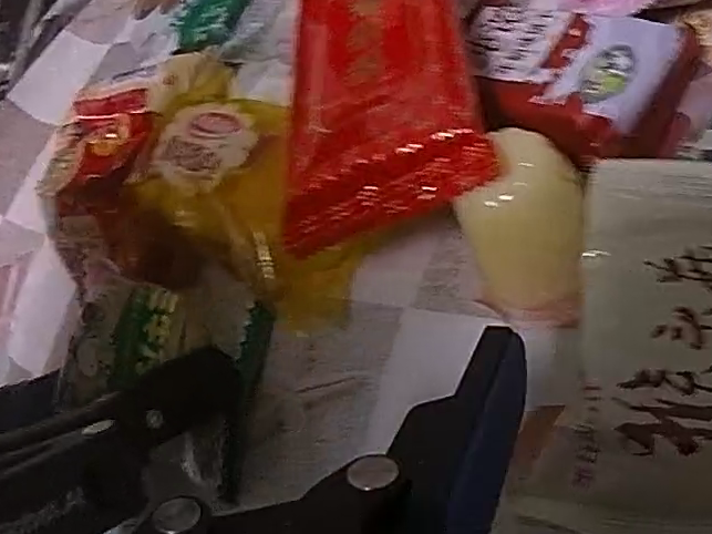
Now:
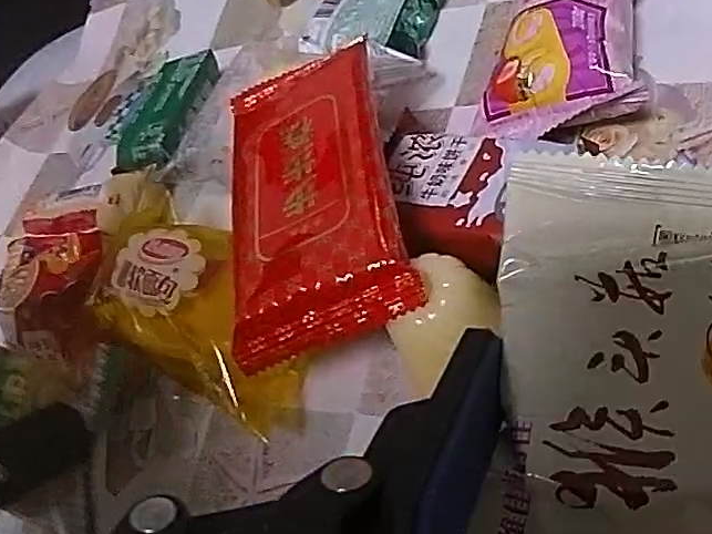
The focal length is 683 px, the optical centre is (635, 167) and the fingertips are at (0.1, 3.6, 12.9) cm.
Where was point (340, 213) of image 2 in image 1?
[409, 80]
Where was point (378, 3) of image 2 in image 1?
out of view
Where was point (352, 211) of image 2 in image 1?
[423, 78]
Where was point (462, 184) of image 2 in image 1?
[545, 59]
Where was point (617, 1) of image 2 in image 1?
out of view
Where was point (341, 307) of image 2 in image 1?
[404, 181]
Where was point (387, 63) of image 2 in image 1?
out of view
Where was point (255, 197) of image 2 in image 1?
[316, 67]
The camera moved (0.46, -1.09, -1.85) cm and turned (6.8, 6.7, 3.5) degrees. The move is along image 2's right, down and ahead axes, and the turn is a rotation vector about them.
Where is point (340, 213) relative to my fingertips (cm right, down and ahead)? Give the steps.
Match in image 1: (409, 80)
Lens distortion: too large to triangulate
Depth ≈ 17.2 cm
Right of the camera ≈ -8.0 cm
Down from the camera ≈ 1.2 cm
From the fingertips = (right, down, depth) - fingertips = (-8.0, 1.2, 17.2) - (0.1, 3.6, 12.9) = (-8.1, -2.4, 4.3) cm
If I closed now, would that point be between the fingertips? no
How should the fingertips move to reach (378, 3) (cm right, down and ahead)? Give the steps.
Match in image 1: out of view, so can't triangulate
Depth ≈ 27.7 cm
Right of the camera ≈ -11.2 cm
Down from the camera ≈ -7.1 cm
From the fingertips = (right, down, depth) - fingertips = (-11.2, -7.1, 27.7) - (0.1, 3.6, 12.9) = (-11.3, -10.7, 14.8) cm
If I closed now, would that point be between the fingertips? no
